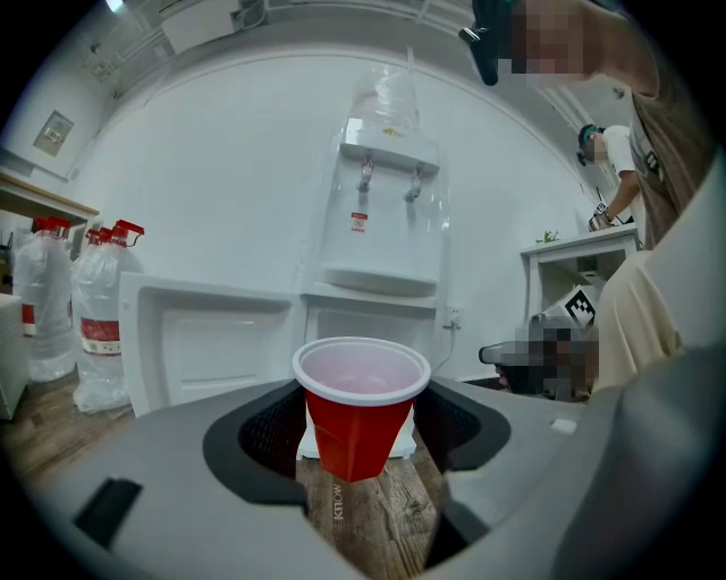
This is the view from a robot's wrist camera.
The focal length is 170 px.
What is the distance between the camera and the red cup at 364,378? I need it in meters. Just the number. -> 0.113
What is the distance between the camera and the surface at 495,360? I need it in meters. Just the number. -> 0.195
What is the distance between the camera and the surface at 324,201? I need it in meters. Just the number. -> 0.315
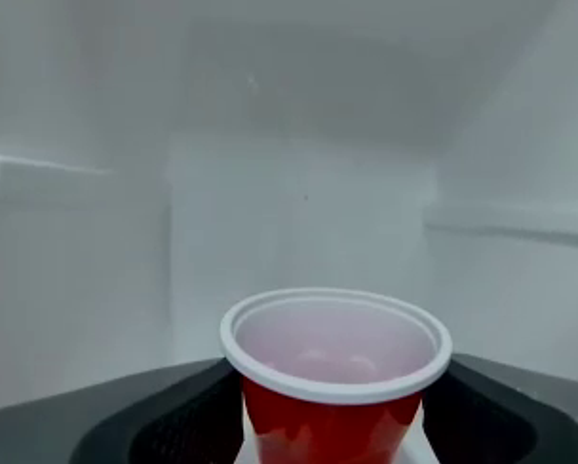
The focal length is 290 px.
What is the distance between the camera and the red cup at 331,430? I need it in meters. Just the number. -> 0.068
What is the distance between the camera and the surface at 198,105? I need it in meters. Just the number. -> 0.191
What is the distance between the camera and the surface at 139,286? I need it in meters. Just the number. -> 0.200
